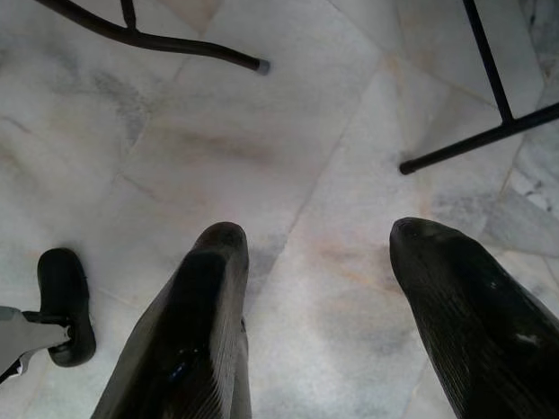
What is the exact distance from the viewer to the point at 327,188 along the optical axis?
0.66 meters

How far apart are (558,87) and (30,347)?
3.250 ft

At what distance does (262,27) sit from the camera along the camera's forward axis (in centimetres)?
66.0

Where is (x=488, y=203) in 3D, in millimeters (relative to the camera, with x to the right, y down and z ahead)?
(392, -11, 675)

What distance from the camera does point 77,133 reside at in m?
0.63

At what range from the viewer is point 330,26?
67.3 centimetres

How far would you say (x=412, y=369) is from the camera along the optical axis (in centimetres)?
63.6

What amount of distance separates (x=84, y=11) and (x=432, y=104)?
58.5cm

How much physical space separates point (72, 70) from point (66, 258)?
0.33 metres

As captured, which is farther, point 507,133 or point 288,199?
point 288,199

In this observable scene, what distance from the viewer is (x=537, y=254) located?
67.5 cm

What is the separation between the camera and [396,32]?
0.68m

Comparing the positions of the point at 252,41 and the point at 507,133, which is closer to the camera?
the point at 507,133

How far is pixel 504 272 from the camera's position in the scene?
0.07m

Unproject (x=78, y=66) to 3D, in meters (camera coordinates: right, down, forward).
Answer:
(-0.355, -0.251, 0.637)

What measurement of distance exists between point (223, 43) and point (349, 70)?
23.5 cm

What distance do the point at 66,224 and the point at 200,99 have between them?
1.049 ft

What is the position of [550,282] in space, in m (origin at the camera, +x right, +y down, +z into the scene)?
(0.508, 0.137, 0.672)

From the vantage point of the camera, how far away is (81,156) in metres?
0.63

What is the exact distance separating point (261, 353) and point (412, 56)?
614 millimetres

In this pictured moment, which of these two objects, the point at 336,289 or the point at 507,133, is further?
the point at 336,289
